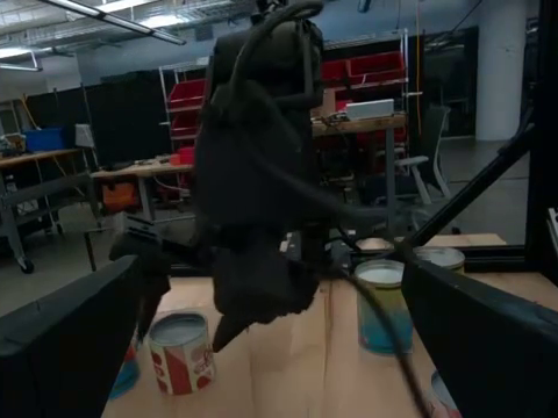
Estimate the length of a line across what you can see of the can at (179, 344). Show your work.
Real size ≈ 8.1 cm
Edges: (173, 313), (189, 393)
Apparent size = √((189 − 173)² + (393 − 313)²) = 82 px
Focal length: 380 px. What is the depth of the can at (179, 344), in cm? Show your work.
Depth = focal length × real size ÷ apparent size = 380 × 8.1 ÷ 82 = 37.5 cm
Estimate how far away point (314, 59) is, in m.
0.26
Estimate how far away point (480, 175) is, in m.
0.60
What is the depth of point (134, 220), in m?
0.30
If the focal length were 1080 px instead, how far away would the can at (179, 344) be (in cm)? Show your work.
Depth = focal length × real size ÷ apparent size = 1080 × 8.1 ÷ 82 = 106.7 cm
